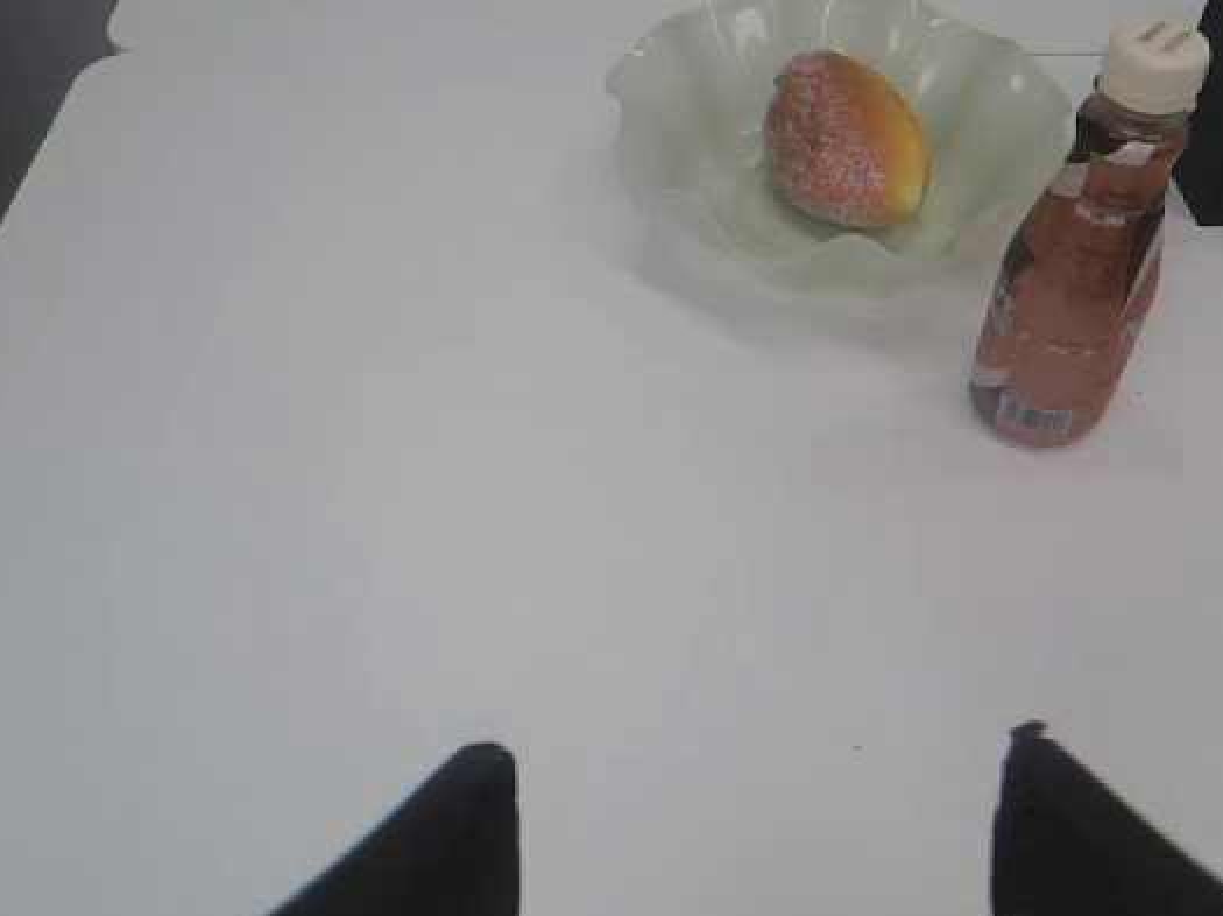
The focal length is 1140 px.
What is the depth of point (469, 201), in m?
0.547
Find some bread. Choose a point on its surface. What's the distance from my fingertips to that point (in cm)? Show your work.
Where the fingertips would meet: pixel (758, 823), depth: about 12.0 cm
Bread: pixel (846, 138), depth: about 50.3 cm
Forward = object depth - fingertip depth = 50.3 - 12.0 = 38.3 cm
Right of the fingertips: about 4.6 cm
Down from the fingertips: about -19.9 cm
Total distance = sqrt(forward^2 + right^2 + down^2) = sqrt(38.3^2 + 4.6^2 + (-19.9)^2) = 43.4 cm
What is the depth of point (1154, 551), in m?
0.437
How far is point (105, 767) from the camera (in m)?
0.361
